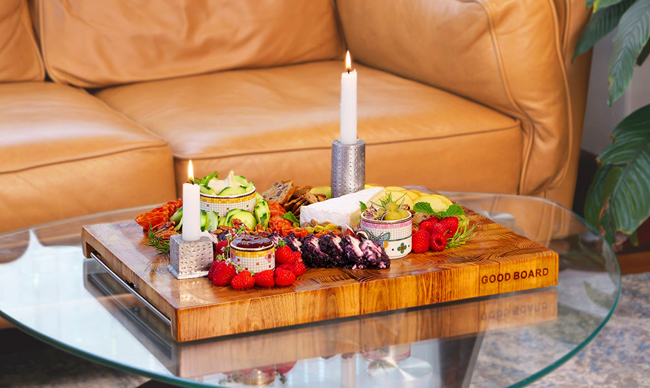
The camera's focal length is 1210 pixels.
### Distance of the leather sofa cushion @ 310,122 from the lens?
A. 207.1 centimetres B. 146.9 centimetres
A

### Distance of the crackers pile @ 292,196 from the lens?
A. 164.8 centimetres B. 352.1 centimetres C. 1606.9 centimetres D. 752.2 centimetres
A

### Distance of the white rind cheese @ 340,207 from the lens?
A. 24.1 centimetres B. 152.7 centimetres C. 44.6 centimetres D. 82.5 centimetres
B

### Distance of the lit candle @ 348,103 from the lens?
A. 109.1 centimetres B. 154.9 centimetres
B

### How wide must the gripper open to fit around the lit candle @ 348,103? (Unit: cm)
2.0 centimetres.

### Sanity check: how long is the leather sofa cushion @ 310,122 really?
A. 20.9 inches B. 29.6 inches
B

